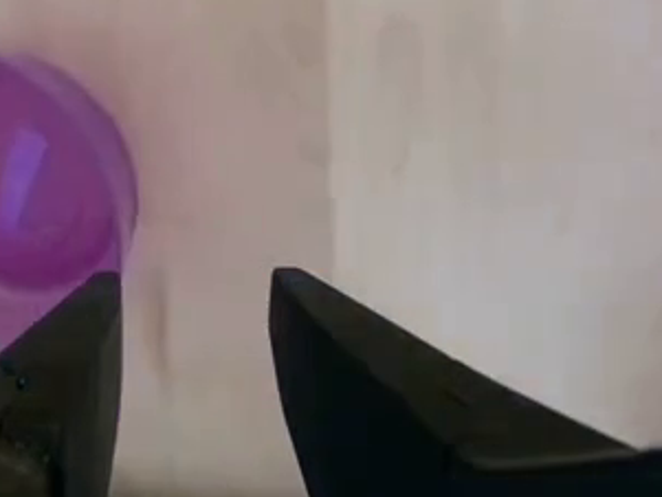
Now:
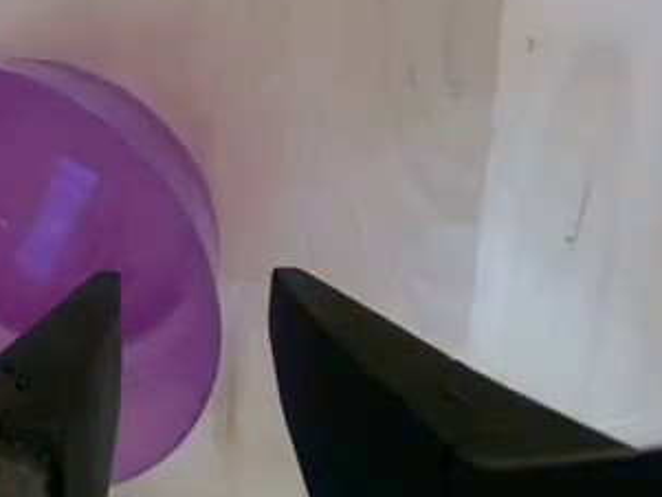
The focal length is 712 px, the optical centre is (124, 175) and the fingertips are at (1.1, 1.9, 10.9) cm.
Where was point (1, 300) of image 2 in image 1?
out of view
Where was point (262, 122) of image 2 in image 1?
[167, 96]
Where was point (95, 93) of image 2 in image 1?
[44, 75]
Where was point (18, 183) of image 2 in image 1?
out of view
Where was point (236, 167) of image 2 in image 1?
[152, 133]
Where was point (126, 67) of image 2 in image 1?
[66, 58]
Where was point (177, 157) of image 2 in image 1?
[106, 127]
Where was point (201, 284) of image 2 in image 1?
[123, 229]
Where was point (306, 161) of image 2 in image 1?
[201, 125]
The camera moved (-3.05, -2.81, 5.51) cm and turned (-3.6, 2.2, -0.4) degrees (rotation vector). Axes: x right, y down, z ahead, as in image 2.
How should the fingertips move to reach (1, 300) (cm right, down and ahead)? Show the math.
Match in image 1: out of view, so can't triangulate
Depth by eye ≈ 23.7 cm
Right of the camera = (x - centre x) * depth / focal length = (1 - 124) * 23.7 / 712 = -4.1 cm
Down from the camera = (y - centre y) * depth / focal length = (300 - 175) * 23.7 / 712 = 4.2 cm
From the fingertips = (right, down, depth) - fingertips = (-4.1, 4.2, 23.7) - (1.1, 1.9, 10.9) = (-5.2, 2.3, 12.8) cm
Would closing now pinch that exact spot? no
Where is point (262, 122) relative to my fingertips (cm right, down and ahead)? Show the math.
Match in image 1: (167, 96)
Lens distortion: small
Corrected for the turn = (167, 96) rotated by (3.6, -2.2, 0.4) degrees = (141, 51)
Disparity in x = 141 - 262 = -121 px
Pixels from centre = 141 - 124 = 17 px
Depth = (focal length * move right - pixels from centre * move ahead) / disparity = (712 * (-3.05) - 17 * 5.51) / (-121) = (-2171.6 - 93.67) / (-121) = -2265.27 / (-121) = 18.7 cm
Right of the camera = (x - centre x) * depth / focal length = (262 - 124) * 18.7 / 712 = 3.6 cm
Down from the camera = (y - centre y) * depth / focal length = (122 - 175) * 18.7 / 712 = -1.4 cm
From the fingertips = (right, down, depth) - fingertips = (3.6, -1.4, 18.7) - (1.1, 1.9, 10.9) = (2.5, -3.3, 7.8) cm
Would closing now pinch that exact spot? no
